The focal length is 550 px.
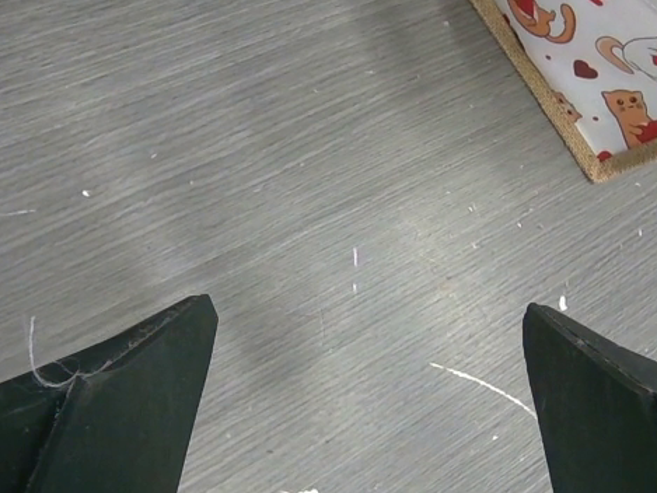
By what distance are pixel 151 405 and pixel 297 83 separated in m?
0.22

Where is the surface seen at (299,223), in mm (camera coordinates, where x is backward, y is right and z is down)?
(-294, -15, -12)

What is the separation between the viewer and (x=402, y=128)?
0.31 m

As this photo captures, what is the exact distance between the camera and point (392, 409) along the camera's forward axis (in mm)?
297

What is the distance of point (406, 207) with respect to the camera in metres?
0.31

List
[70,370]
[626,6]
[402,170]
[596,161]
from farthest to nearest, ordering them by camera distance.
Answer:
[596,161] → [402,170] → [626,6] → [70,370]

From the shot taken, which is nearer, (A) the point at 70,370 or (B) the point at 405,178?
(A) the point at 70,370

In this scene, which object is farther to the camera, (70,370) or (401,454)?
(401,454)

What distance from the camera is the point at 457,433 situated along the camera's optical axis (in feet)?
1.00

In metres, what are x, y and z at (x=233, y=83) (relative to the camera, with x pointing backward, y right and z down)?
(-0.292, -0.049, -0.085)

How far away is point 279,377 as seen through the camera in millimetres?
285

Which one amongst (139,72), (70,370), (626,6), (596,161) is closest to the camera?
(70,370)

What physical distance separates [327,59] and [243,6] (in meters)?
0.05

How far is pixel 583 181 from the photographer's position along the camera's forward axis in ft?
1.12

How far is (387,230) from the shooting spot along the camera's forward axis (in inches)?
12.02

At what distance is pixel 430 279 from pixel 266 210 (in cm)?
9.9

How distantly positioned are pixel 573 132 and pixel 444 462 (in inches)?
8.51

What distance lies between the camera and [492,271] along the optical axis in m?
0.32

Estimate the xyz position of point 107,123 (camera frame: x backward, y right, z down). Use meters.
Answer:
(-0.275, -0.107, -0.060)

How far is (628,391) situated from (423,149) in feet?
0.80

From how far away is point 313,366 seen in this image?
289 millimetres

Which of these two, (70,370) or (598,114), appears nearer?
(70,370)

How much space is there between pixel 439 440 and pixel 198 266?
162 millimetres
